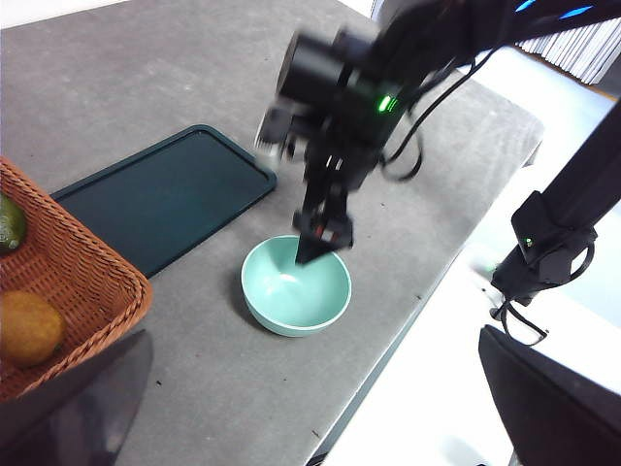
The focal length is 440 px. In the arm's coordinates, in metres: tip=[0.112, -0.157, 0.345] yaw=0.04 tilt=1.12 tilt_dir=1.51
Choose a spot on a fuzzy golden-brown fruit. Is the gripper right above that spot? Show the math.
Fuzzy golden-brown fruit: pixel (30, 327)
Going straight down, the gripper lands: below the image
Error right in the image ~ -0.202 m
Error up in the image ~ 0.139 m
Image right, in the arm's axes = (cos(yaw), sin(yaw)) = (cos(0.04), sin(0.04)) = (0.999, 0.040)
Image up, in the arm's axes = (-sin(yaw), cos(yaw)) = (-0.040, 0.999)
Move = error right * image right + error up * image up = -0.202 * (0.999, 0.040) + 0.139 * (-0.040, 0.999) = (-0.207, 0.131) m
Target = tip + move = (0.112, -0.157) + (-0.207, 0.131) = (-0.095, -0.026) m
Distance to move = sqrt((-0.207)**2 + 0.131**2) = 0.245 m
Lined up (within 0.02 m)? 0.245 >= 0.02, so no
